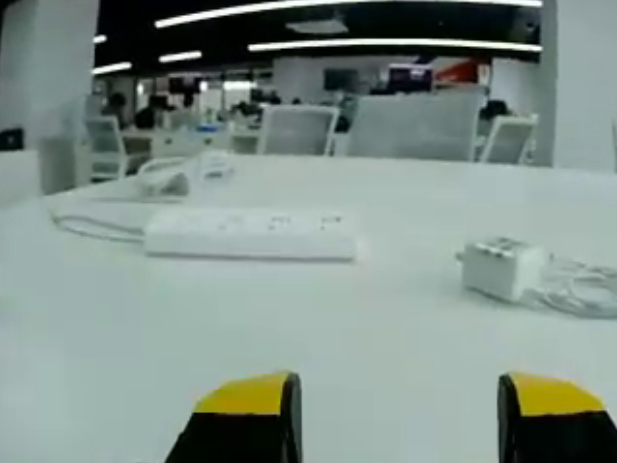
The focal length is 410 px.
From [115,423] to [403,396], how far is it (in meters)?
0.130

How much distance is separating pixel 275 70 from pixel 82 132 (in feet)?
7.919

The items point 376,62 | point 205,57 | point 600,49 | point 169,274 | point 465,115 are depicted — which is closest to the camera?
point 169,274

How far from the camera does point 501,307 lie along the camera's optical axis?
245 mm

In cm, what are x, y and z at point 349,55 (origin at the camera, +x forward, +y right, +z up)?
(437.6, 40.4, 200.8)

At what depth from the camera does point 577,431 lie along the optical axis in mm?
66

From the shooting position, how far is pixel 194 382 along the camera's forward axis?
185mm

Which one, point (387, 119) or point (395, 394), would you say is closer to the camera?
point (395, 394)

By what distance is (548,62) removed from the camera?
2233 millimetres

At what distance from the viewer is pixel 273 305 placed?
0.267 meters

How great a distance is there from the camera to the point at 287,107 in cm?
198.8

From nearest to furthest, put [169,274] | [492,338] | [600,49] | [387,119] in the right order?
[492,338] → [169,274] → [387,119] → [600,49]

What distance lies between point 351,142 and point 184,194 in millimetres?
851

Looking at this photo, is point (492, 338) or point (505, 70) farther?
point (505, 70)

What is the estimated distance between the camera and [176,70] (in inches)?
192.42

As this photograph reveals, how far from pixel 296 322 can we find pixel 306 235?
10.6 cm

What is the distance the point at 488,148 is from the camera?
1679 mm

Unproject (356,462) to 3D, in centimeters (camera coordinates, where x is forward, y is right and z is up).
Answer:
(13.4, 1.3, -8.5)

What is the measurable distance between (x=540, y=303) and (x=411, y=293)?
0.298ft

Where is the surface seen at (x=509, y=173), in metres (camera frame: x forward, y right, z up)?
(0.870, 0.467, 0.135)

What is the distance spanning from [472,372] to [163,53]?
5617 mm

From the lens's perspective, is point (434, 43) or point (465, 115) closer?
point (465, 115)

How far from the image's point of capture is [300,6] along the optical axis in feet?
14.195
